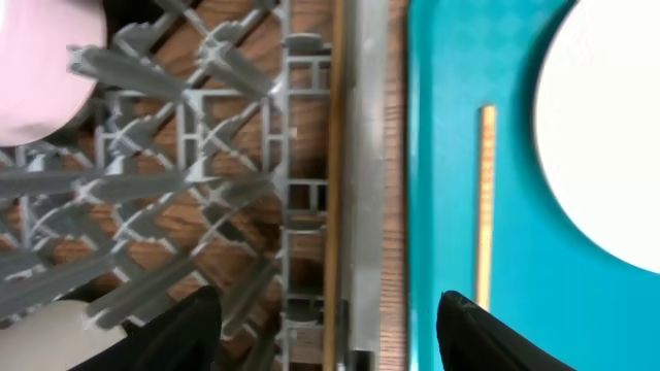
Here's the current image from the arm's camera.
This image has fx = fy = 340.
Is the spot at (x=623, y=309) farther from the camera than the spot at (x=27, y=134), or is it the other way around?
Between the spot at (x=623, y=309) and the spot at (x=27, y=134), the one lying at greater depth is the spot at (x=623, y=309).
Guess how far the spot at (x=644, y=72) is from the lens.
Seen from the camera, the spot at (x=644, y=72) lies at a depth of 19.0 cm.
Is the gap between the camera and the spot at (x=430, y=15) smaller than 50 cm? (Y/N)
Y.
